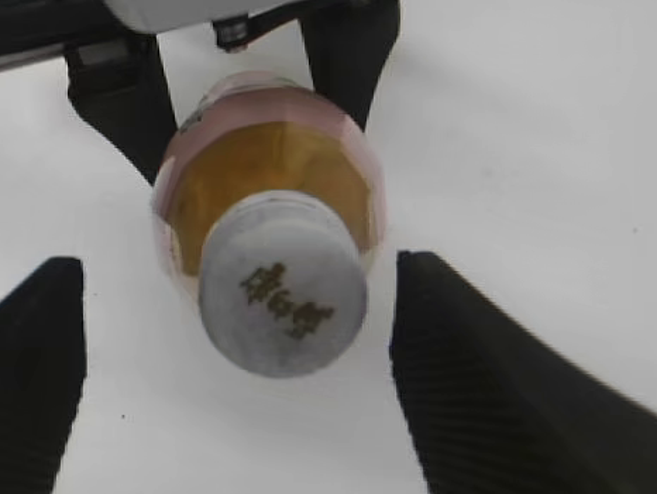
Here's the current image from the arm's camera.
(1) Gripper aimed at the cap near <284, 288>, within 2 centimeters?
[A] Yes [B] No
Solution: A
